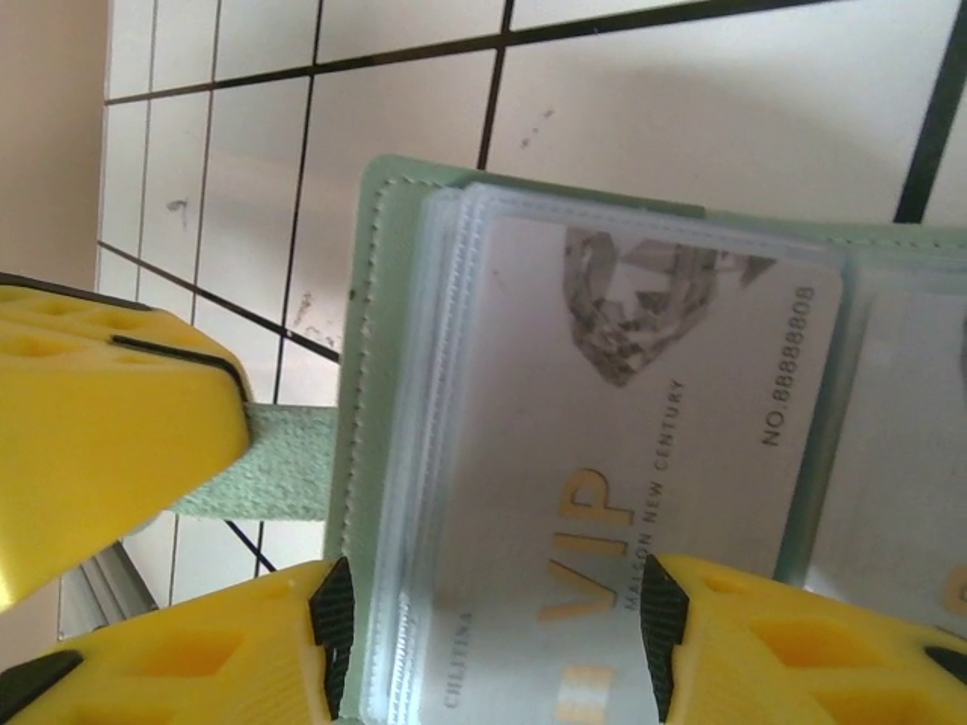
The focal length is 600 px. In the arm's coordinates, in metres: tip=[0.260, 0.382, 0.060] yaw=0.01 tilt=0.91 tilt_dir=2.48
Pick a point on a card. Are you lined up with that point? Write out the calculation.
Card: at (639, 385)
Going straight down, the gripper lands at: (516, 582)
Offset right in the picture ≈ 0.017 m
Offset up in the picture ≈ 0.031 m
Picture right, in the arm's axes = (cos(yaw), sin(yaw)) = (cos(0.01), sin(0.01)) = (1.000, 0.010)
Picture up, in the arm's axes = (-sin(yaw), cos(yaw)) = (-0.010, 1.000)
Move = offset right × picture right + offset up × picture up = 0.017 × (1.000, 0.010) + 0.031 × (-0.010, 1.000) = (0.017, 0.031) m
Target = tip + move = (0.260, 0.382) + (0.017, 0.031) = (0.277, 0.413) m
Distance to move = √(0.017² + 0.031²) = 0.035 m
Lined up (within 0.02 m)? 0.035 ≥ 0.02, so no
